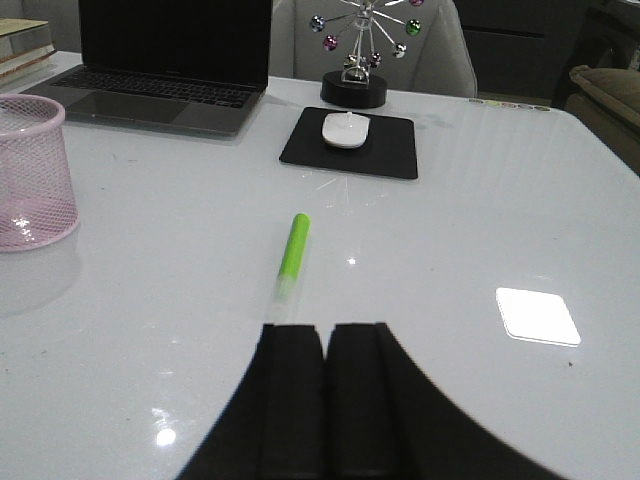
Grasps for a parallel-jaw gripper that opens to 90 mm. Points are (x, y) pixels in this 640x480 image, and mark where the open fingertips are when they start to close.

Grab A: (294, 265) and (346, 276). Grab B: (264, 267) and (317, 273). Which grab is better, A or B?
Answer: B

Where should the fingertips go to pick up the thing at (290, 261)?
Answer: [[273, 250], [316, 256]]

